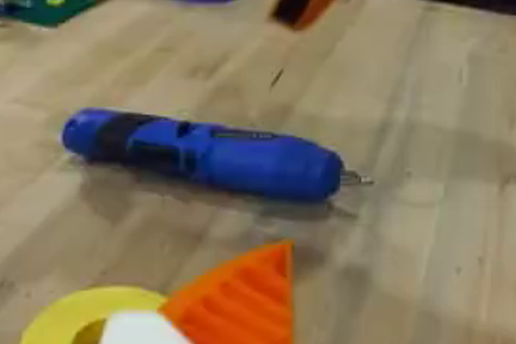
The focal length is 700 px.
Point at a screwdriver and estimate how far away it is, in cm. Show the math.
Location: (258, 163)
Opposite edges: (63, 131), (369, 181)
Size in the image = √((369 − 63)² + (181 − 131)²) = 310 px
Physical size ≈ 23.1 cm
Distance = focal length × physical size / size in the image = 700 × 23.1 / 310 = 52.2 cm
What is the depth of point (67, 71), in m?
0.657
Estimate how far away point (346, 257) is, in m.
0.460
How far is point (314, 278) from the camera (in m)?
0.438
